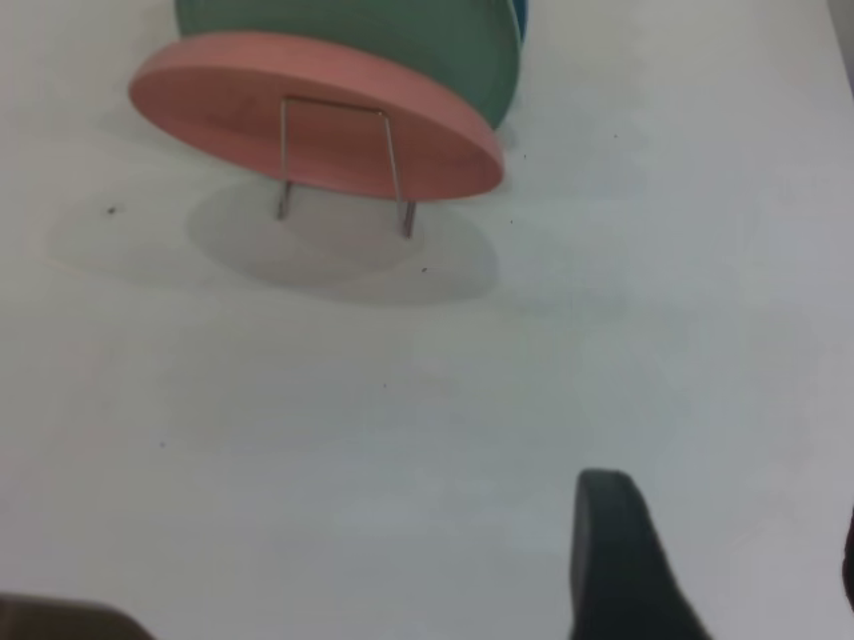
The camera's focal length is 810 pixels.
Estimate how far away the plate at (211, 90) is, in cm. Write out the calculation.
Physical span ≈ 18.4 cm
Edges: (137, 73), (501, 154)
Apparent span = √((501 - 137)² + (154 - 73)²) = 373 px
Depth = focal length · physical span / apparent span = 810 · 18.4 / 373 = 40.0 cm
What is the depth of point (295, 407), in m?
0.465
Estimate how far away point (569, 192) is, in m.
0.555
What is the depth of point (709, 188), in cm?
56.0
